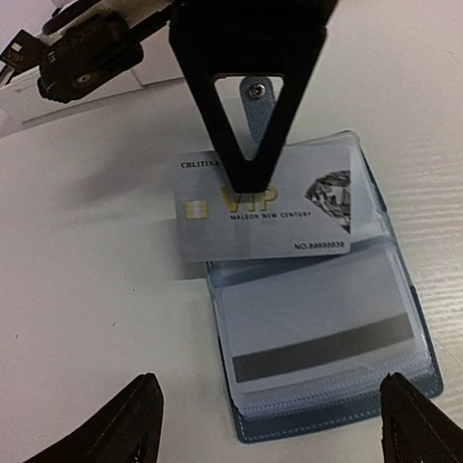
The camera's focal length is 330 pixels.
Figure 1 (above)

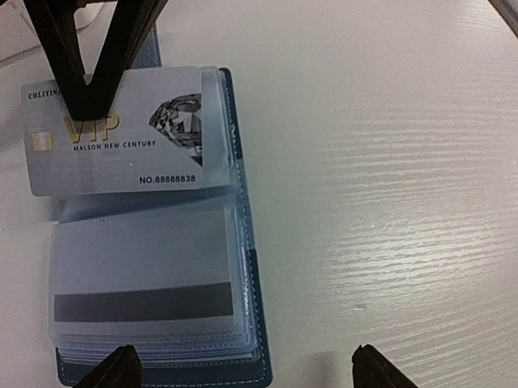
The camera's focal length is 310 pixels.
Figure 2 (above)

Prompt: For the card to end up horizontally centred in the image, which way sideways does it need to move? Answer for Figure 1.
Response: left

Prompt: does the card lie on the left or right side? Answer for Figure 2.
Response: left

